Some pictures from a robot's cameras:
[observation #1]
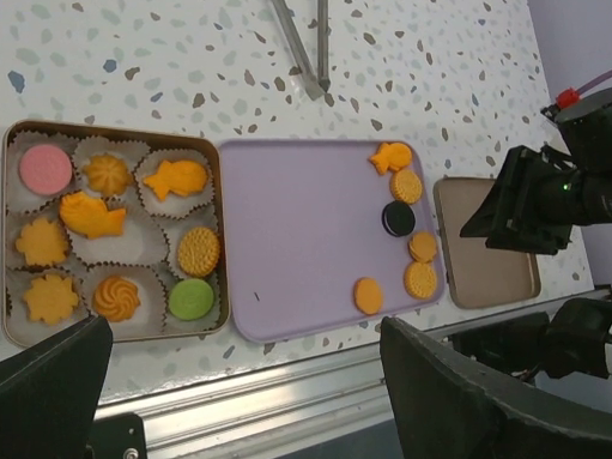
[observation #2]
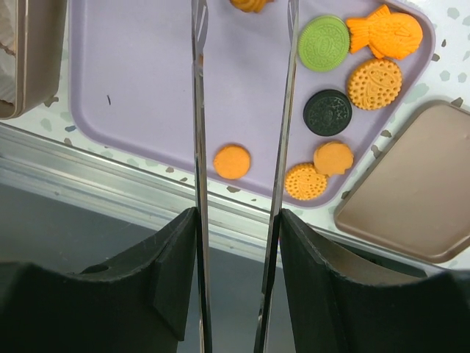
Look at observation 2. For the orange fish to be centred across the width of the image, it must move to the left.
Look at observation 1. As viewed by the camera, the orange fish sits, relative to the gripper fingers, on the left.
